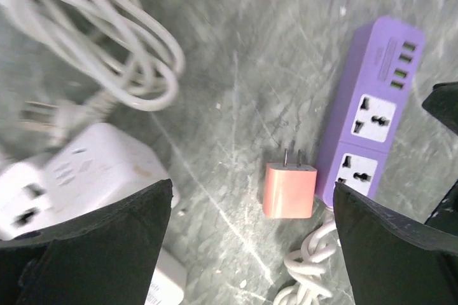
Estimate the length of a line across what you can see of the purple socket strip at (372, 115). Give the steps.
True size ≈ 5.6 cm
Endpoints: (334, 104), (398, 123)
Size in pixels = √((398 − 334)² + (123 − 104)²) = 67 px
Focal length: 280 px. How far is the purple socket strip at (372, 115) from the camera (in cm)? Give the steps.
Depth = focal length × true size / size in pixels = 280 × 5.6 / 67 = 23.4 cm
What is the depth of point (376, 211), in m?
0.100
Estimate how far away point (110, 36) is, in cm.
20.0
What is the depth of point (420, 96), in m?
0.265
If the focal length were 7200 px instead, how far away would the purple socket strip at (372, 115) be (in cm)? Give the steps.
Depth = focal length × true size / size in pixels = 7200 × 5.6 / 67 = 601.8 cm
